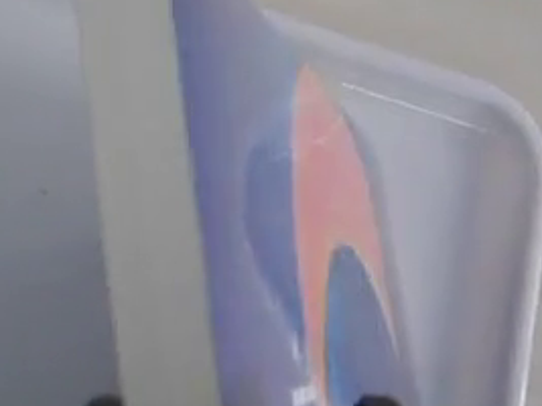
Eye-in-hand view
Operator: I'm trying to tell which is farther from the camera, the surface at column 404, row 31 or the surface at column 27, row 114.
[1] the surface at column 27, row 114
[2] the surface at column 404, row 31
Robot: 2
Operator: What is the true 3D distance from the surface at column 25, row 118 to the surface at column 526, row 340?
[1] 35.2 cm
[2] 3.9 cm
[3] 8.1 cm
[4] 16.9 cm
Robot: 4
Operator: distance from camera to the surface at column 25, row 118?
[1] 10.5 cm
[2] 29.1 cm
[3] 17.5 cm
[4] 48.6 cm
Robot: 2
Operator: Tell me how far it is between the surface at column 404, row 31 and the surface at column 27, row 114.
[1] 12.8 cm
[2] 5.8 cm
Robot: 1
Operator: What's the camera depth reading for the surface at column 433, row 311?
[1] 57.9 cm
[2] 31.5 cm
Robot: 2
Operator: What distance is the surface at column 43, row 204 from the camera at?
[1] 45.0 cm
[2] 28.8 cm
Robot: 2
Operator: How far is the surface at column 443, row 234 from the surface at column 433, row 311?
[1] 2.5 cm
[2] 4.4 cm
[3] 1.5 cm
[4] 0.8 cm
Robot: 1
